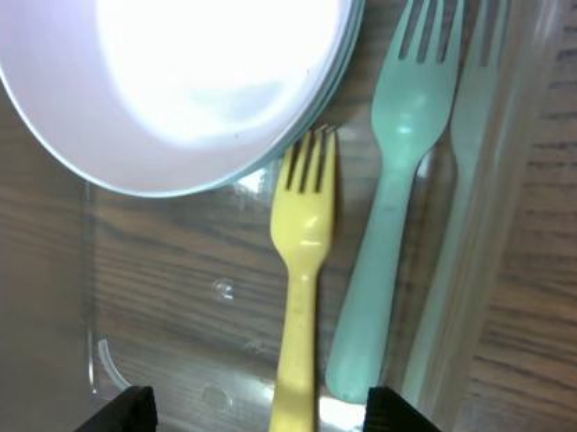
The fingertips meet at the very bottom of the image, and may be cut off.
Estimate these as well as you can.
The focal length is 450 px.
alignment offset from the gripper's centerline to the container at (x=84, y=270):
left: 93 mm; down: 42 mm
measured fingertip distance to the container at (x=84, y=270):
179 mm
